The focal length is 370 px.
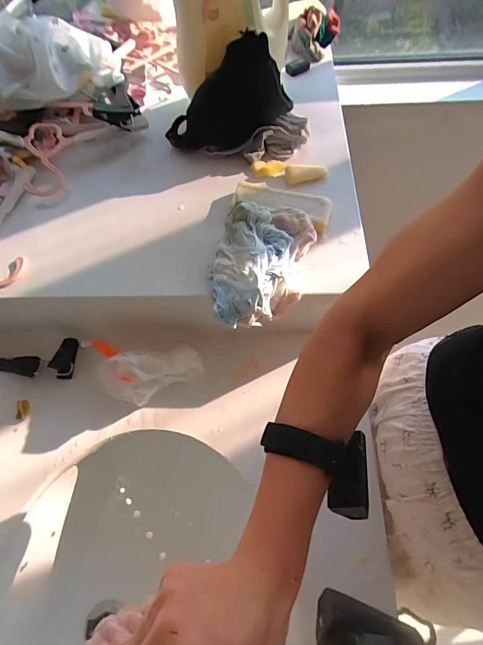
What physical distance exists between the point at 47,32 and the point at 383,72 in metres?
0.768

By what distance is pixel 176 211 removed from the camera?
1.659ft

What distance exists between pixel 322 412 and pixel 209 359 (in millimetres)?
234

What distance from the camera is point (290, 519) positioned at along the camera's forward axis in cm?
26.5

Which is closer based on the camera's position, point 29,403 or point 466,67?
point 29,403

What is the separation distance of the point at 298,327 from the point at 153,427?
0.237m

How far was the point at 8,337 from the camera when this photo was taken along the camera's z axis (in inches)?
21.24

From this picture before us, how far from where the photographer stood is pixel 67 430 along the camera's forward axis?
0.479 meters

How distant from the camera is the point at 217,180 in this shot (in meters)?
0.529

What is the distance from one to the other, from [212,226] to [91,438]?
317 millimetres

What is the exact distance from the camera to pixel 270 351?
20.15 inches

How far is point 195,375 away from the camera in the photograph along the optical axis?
48.9 cm

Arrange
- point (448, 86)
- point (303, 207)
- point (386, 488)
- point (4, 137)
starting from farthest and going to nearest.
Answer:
point (448, 86), point (4, 137), point (303, 207), point (386, 488)

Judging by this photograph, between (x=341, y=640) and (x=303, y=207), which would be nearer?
(x=341, y=640)

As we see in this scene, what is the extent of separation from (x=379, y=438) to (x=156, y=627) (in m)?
0.306

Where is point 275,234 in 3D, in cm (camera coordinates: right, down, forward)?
(4.2, -10.7, 44.6)

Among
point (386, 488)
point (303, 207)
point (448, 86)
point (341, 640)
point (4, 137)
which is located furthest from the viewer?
point (448, 86)

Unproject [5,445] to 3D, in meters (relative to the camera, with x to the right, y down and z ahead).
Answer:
(-0.299, 0.156, 0.466)

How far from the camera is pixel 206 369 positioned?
49.4 cm

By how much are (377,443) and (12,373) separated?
18.99 inches

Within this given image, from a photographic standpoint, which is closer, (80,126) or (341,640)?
(341,640)

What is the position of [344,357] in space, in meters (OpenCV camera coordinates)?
(0.083, 0.028, 0.297)

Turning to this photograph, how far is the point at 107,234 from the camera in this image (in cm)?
48.0
